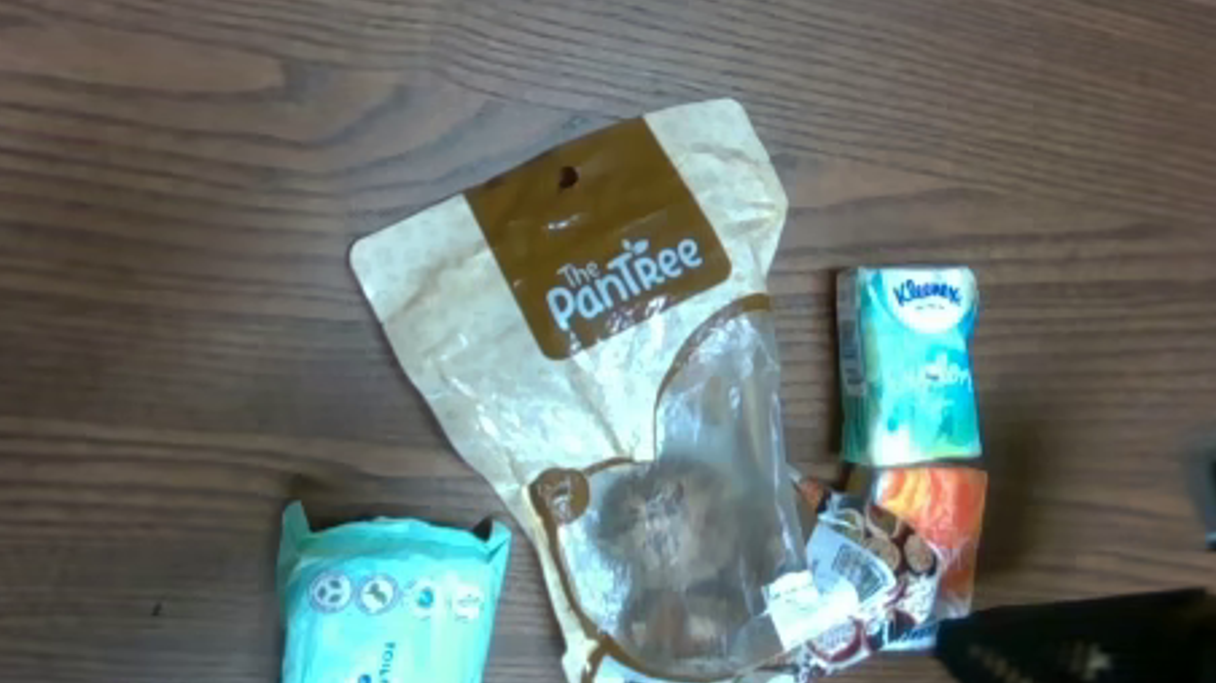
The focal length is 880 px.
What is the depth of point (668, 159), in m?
0.29
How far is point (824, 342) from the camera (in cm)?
34.9
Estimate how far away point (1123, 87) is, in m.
0.37
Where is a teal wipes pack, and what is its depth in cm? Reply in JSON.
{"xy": [391, 582], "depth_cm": 29.3}
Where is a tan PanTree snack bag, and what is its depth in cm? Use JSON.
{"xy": [563, 291], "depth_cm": 28.5}
